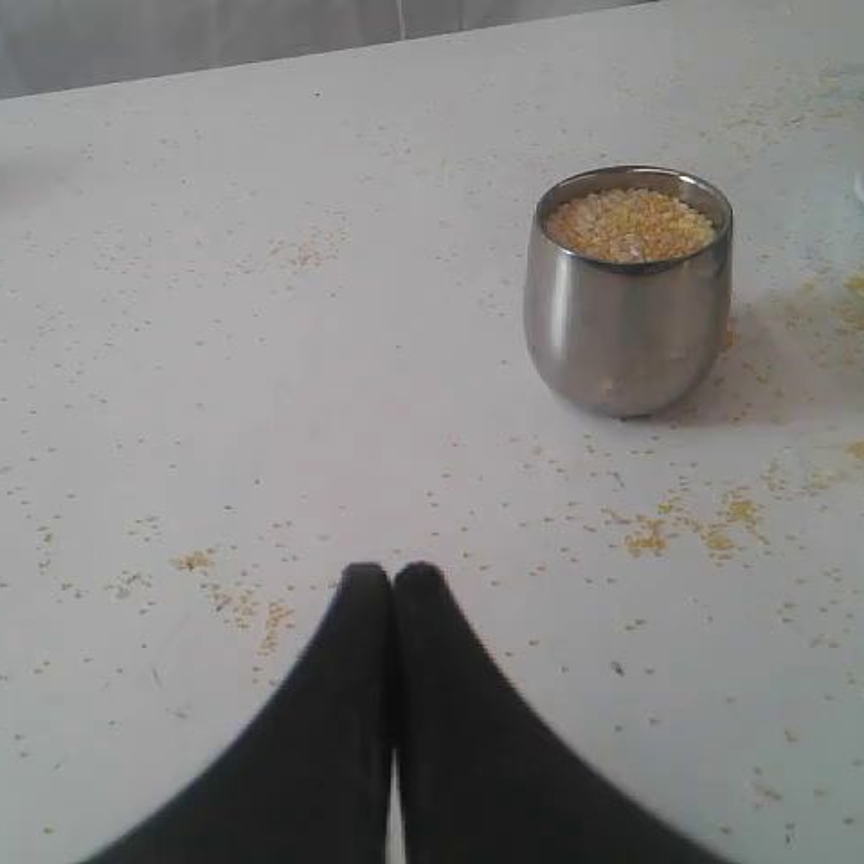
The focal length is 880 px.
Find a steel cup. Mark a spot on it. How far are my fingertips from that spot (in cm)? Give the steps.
Where the fingertips would meet: pixel (391, 628), depth ≈ 12.0 cm
Steel cup: pixel (629, 287), depth ≈ 29.0 cm
Forward = object depth - fingertip depth = 29.0 - 12.0 = 17.0 cm
Right of the fingertips ≈ 8.0 cm
Down from the fingertips ≈ -6.6 cm
Total distance = √(forward² + right² + down²) = √(17.0² + 8.0² + (-6.6)²) = 19.9 cm
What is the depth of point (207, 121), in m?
0.62
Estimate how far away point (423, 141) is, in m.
0.54
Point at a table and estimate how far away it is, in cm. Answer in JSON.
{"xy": [78, 360], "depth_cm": 41.3}
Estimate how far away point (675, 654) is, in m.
0.26
